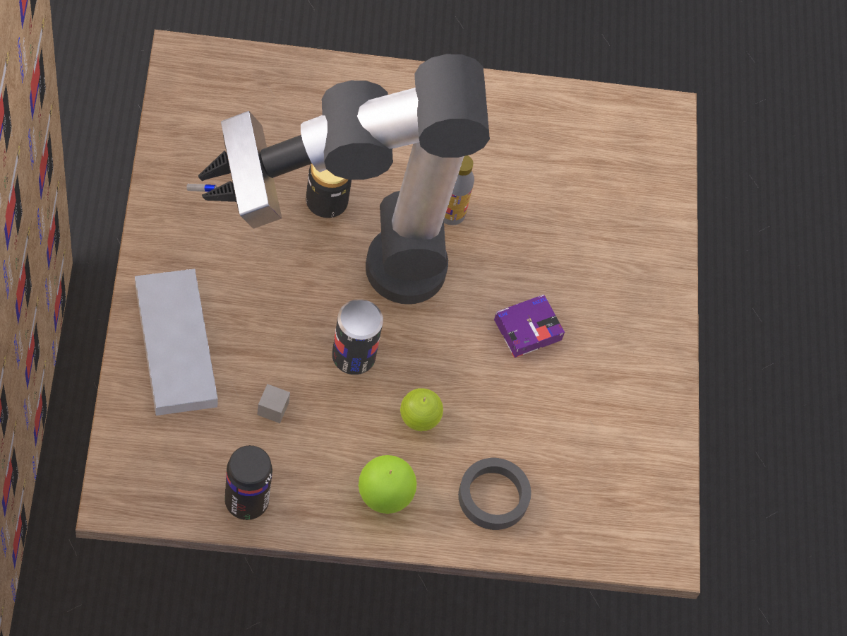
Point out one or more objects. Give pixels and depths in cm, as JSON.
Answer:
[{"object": "can", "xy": [357, 336], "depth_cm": 281.6}, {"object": "jar", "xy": [327, 193], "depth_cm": 297.6}]

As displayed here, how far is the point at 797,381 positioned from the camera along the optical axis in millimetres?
3946

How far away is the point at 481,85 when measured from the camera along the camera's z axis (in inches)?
103.10

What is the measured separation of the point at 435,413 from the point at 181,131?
2.088 ft

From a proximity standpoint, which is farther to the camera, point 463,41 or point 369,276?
point 463,41

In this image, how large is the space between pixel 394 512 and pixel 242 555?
0.904 metres

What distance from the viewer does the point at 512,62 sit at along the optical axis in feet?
13.917

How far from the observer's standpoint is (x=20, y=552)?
11.623ft

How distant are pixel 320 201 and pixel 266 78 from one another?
10.89 inches

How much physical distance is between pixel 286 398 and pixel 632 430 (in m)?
0.521

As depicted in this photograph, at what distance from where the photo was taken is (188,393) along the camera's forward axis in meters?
2.845

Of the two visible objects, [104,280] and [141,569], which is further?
[104,280]

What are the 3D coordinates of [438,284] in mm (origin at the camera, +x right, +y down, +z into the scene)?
(23, -51, 2976)

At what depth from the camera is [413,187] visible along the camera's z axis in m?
2.762

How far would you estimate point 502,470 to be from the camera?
9.379ft

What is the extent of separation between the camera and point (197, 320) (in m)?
2.903

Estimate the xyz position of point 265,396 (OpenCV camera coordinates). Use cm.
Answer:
(-23.1, 11.5, 284.8)

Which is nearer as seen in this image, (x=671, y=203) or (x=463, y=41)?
(x=671, y=203)
